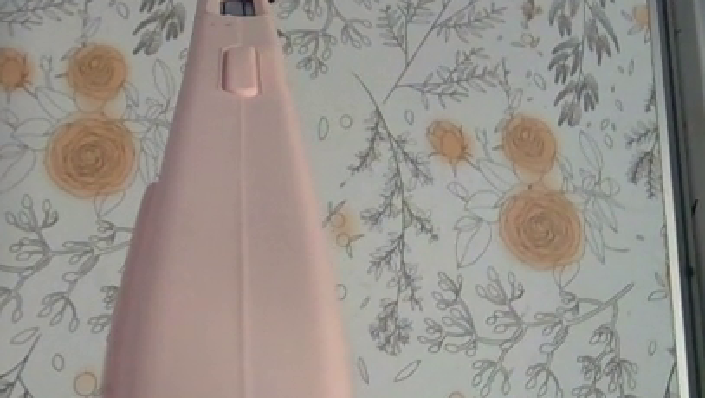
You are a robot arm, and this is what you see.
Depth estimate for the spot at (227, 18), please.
10.6 cm

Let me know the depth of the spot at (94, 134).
31.5 cm

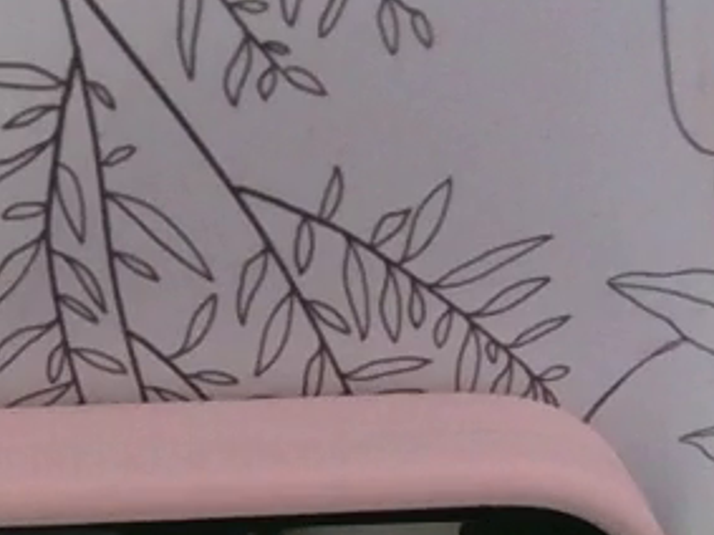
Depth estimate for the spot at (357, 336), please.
8.5 cm

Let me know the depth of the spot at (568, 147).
8.0 cm

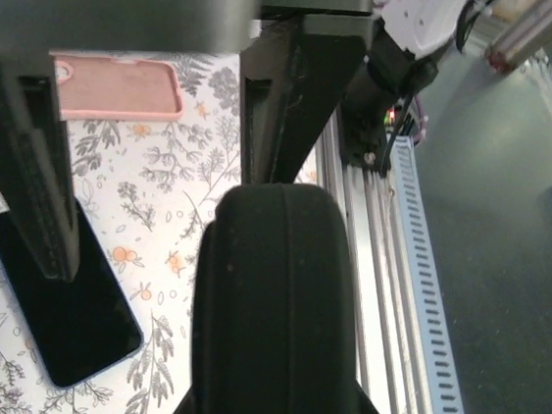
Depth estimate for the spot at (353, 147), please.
53.3 cm

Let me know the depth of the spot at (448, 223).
55.6 cm

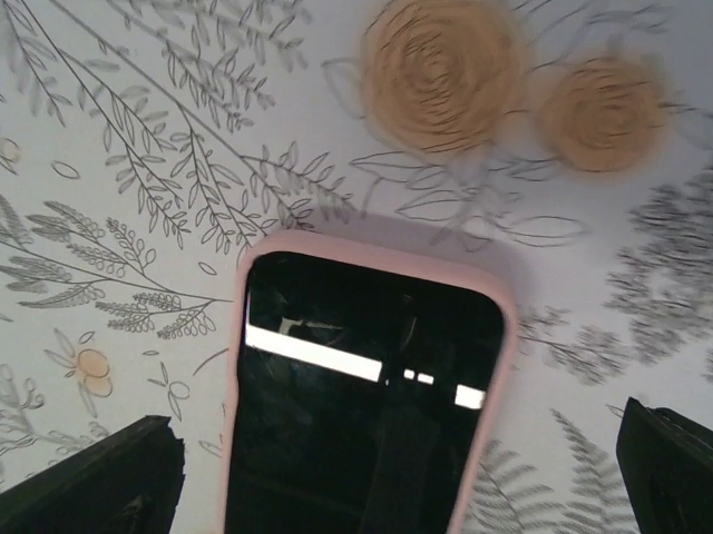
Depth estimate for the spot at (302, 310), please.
12.8 cm

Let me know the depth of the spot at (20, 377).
16.8 cm

